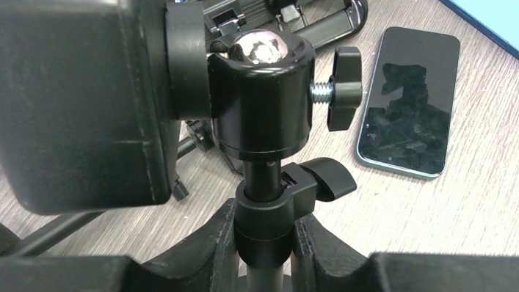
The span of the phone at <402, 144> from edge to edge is 7.0 centimetres.
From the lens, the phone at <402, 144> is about 26.3 centimetres away.
